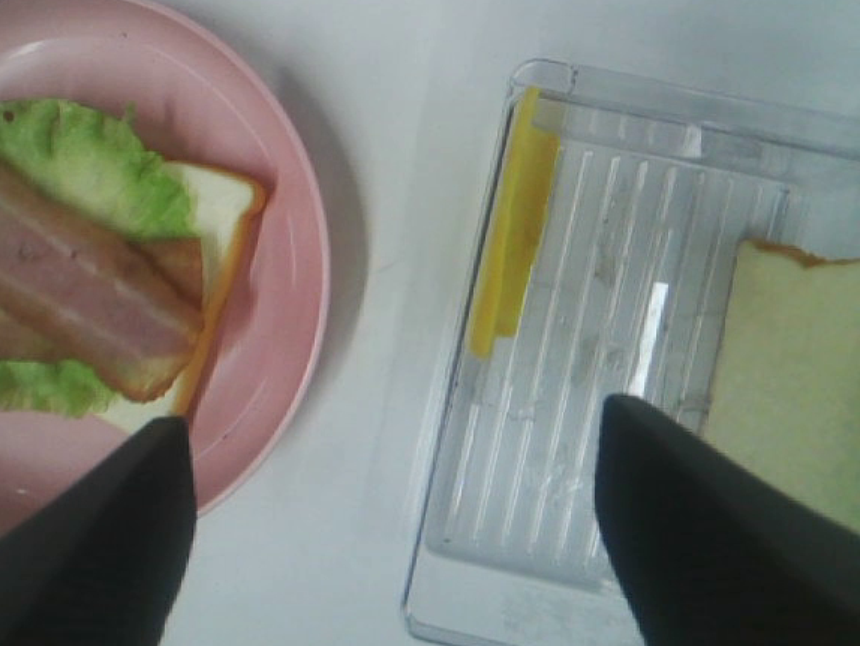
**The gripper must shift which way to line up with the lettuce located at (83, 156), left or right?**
Left

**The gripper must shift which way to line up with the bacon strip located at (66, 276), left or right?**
Left

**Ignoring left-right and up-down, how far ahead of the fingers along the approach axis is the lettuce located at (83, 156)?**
Approx. 176 mm

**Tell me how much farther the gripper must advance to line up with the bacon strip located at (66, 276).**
Approx. 157 mm

